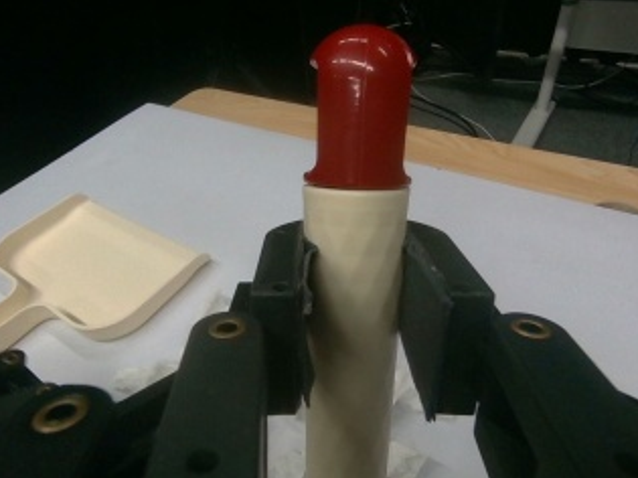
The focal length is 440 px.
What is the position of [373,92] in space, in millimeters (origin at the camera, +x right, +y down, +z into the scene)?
(10, -28, 84)

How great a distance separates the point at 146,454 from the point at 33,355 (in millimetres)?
299

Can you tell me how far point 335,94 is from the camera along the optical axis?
8.5 centimetres

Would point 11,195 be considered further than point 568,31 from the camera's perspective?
No

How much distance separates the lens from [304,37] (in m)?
1.595

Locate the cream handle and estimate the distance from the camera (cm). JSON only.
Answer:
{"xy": [355, 246], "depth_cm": 8.9}

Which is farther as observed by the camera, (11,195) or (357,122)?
(11,195)

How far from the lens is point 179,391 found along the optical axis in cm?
5.7

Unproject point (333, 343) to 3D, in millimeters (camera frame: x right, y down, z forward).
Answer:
(3, 22, 93)

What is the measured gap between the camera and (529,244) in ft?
1.090

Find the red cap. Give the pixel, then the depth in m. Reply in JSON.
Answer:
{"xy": [361, 106], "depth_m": 0.084}

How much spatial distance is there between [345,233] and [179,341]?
0.792 ft

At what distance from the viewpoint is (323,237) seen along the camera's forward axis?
91 millimetres

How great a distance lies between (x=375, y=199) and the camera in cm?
8.7

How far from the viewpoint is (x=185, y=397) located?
0.056 m

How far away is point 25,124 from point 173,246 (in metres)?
0.544

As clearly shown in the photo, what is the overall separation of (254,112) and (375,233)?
51.4 centimetres

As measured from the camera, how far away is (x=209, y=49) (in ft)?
4.791

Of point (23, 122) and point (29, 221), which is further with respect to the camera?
point (23, 122)
